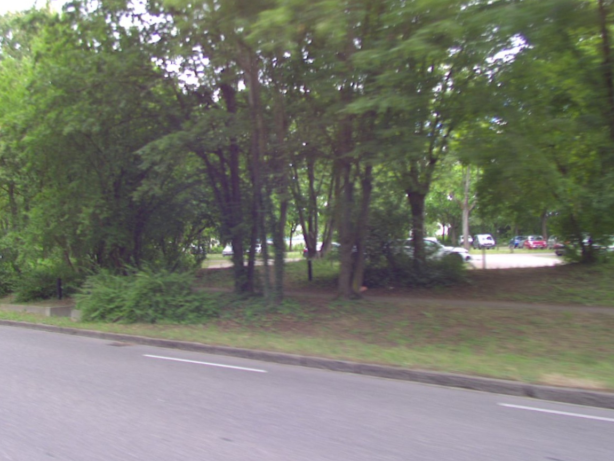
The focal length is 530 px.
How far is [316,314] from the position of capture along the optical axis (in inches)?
508

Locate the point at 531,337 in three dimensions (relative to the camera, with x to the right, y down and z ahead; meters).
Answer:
(3.88, 1.85, 9.96)

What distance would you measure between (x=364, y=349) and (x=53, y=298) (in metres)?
14.6

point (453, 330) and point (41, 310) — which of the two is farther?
point (41, 310)

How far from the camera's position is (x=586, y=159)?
71.2ft

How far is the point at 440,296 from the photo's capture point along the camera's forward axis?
17.6m

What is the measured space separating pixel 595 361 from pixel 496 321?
2.64 meters

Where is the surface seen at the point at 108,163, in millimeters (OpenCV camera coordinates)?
(-6152, -2039, 15961)

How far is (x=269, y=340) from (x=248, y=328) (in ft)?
5.40

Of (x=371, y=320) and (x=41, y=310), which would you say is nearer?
(x=371, y=320)

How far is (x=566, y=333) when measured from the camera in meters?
9.96

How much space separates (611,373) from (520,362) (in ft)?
3.50

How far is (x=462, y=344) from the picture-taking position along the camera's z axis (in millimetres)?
10110

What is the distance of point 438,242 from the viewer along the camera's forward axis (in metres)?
19.9

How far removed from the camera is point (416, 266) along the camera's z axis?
20.1 metres

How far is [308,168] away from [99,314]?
26.1ft

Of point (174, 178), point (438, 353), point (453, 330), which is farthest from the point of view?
point (174, 178)

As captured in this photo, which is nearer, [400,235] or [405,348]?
[405,348]

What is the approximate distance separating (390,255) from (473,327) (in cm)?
892

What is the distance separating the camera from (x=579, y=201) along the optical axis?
1778cm

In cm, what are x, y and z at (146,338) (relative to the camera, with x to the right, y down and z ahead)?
(-345, 228, 1107)

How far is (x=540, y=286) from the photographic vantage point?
1745 cm

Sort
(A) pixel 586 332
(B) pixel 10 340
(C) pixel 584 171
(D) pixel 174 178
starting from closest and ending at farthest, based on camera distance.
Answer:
1. (A) pixel 586 332
2. (B) pixel 10 340
3. (D) pixel 174 178
4. (C) pixel 584 171
